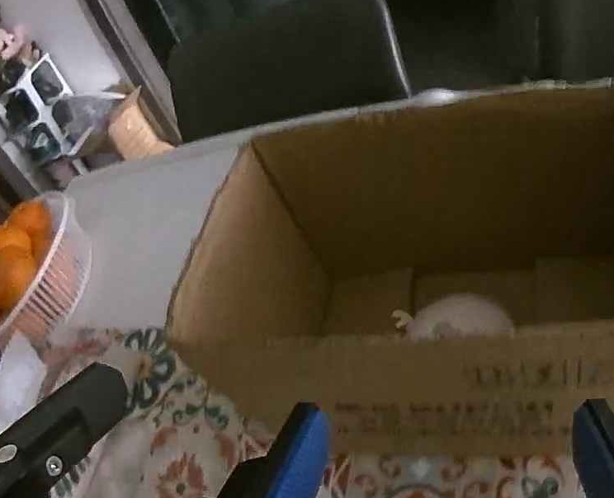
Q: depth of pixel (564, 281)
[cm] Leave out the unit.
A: 31.2
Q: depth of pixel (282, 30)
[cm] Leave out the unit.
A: 62.5
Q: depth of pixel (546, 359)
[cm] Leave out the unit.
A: 16.1
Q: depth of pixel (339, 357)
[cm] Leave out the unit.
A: 19.1
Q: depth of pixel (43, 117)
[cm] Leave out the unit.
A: 170.7
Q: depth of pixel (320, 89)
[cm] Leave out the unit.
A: 63.3
